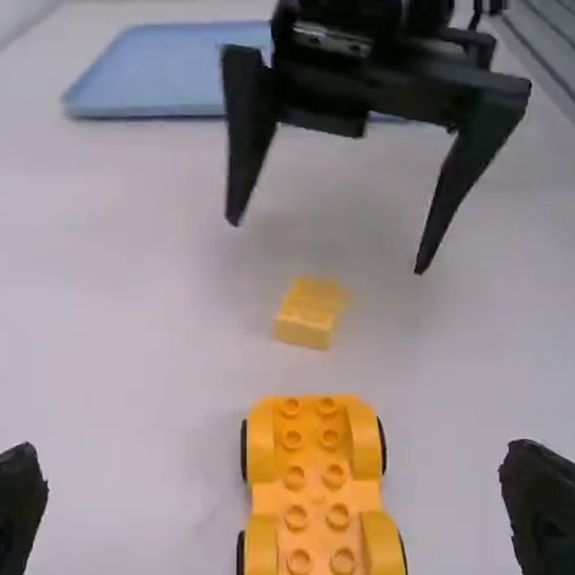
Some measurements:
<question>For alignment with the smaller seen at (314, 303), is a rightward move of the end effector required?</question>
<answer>yes</answer>
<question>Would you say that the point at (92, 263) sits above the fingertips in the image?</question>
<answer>yes</answer>
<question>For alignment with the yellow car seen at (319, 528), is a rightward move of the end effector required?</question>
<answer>yes</answer>
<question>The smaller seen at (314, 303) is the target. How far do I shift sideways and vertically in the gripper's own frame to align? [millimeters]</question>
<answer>right 23 millimeters, down 50 millimeters</answer>
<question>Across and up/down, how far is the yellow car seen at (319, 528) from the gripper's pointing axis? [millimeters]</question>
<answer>right 18 millimeters, down 87 millimeters</answer>
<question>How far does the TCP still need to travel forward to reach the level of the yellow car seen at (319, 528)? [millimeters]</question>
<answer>54 millimeters</answer>
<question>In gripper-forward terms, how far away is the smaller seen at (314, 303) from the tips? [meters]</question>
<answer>0.171 meters</answer>
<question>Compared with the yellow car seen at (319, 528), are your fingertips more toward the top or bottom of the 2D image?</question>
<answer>top</answer>
